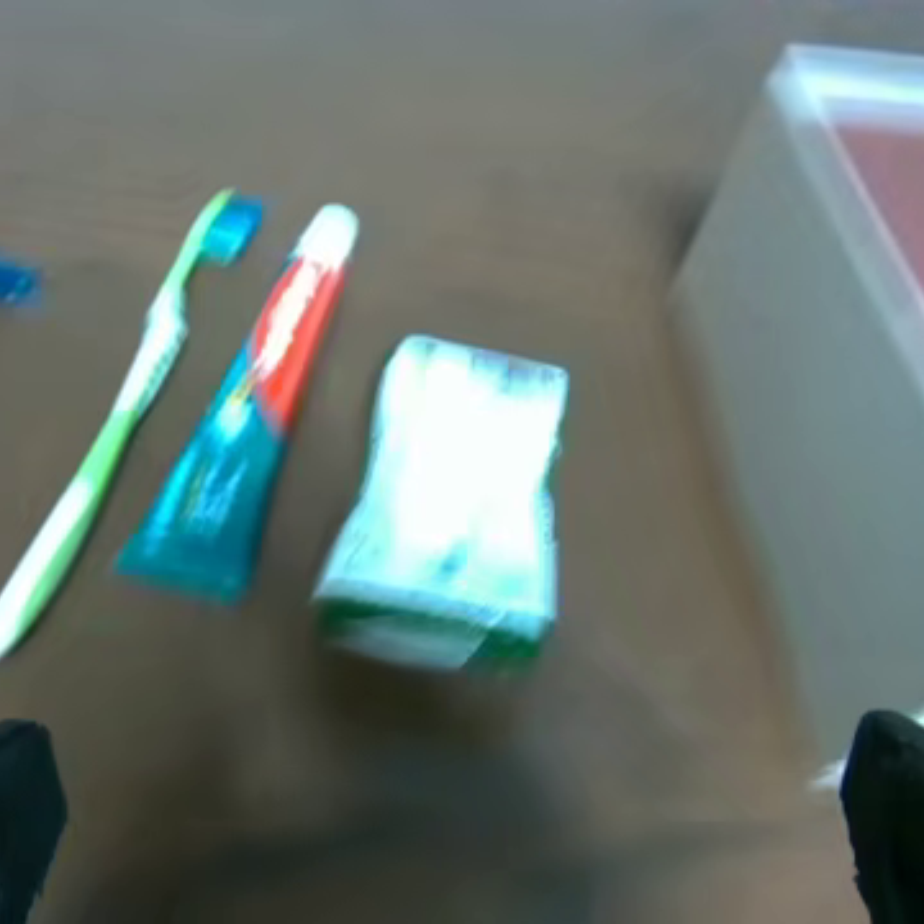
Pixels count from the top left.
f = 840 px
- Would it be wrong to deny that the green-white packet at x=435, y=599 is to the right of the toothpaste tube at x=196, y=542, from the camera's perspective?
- Yes.
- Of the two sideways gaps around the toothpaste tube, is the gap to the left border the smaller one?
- Yes.
